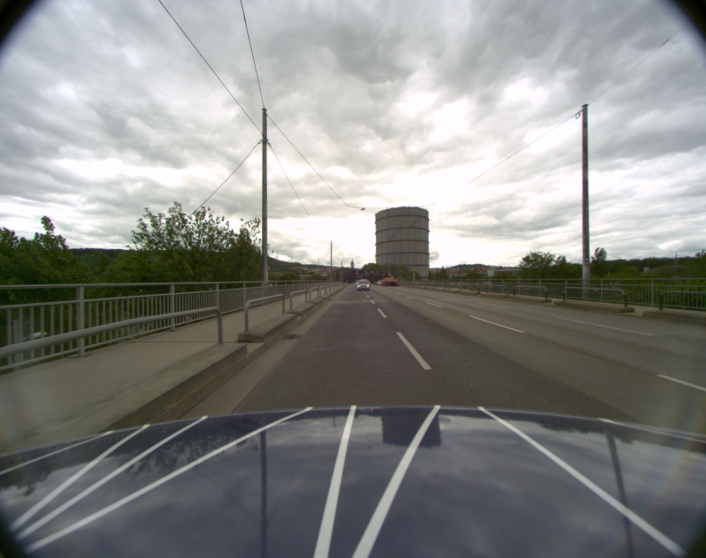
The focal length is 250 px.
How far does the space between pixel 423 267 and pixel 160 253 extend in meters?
52.9

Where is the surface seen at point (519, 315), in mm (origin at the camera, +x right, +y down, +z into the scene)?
(6734, 1392, 10113)

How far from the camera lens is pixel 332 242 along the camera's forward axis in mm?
59897

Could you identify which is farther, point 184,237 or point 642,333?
point 184,237

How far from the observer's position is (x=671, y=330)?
24.4 ft

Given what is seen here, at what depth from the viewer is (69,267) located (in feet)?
48.2

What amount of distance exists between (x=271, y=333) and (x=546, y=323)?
8.90 meters

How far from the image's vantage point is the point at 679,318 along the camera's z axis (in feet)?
26.7

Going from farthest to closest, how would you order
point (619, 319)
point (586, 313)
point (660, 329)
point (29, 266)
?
point (29, 266) → point (586, 313) → point (619, 319) → point (660, 329)

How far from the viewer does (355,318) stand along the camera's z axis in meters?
10.0

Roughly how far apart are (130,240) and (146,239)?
853mm

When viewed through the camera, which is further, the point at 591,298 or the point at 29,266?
the point at 591,298

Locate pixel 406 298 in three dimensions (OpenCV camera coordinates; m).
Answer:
(3.96, 1.26, 18.91)

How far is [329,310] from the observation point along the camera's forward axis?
13.7 m

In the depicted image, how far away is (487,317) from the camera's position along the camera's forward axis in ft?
31.7

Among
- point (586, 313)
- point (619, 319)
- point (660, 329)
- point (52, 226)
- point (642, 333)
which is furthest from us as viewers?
point (52, 226)

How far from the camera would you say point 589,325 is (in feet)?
27.1

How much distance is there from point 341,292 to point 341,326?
75.6ft

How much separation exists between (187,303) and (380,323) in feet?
20.3

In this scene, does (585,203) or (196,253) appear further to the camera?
(585,203)

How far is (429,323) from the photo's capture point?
859 centimetres

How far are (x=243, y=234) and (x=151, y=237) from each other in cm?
499

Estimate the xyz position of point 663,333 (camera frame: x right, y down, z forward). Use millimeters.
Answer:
(8614, 1448, 6897)
